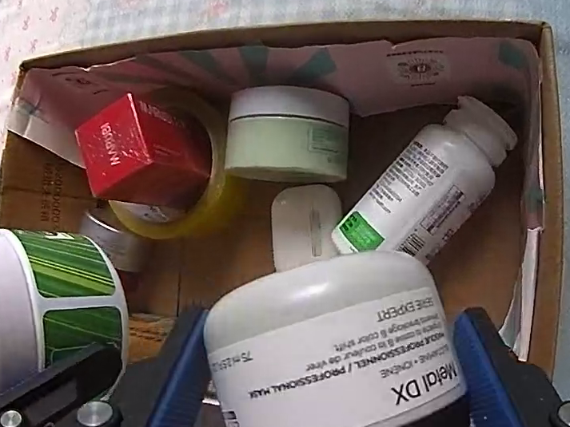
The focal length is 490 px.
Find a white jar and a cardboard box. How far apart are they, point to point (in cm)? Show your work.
White jar: at (439, 179), depth ~ 23.3 cm
Cardboard box: at (500, 262), depth ~ 26.2 cm
Difference across the image ~ 6.2 cm
Depth difference = 26.2 - 23.3 = 2.9 cm
Straight-line distance = sqrt(difference across the image**2 + depth difference**2) = sqrt(6.2**2 + 2.9**2) = 6.8 cm
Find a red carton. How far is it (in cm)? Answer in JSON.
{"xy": [141, 154], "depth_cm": 22.4}
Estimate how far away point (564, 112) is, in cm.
26.2
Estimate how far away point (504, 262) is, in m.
0.262
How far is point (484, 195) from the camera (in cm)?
24.1
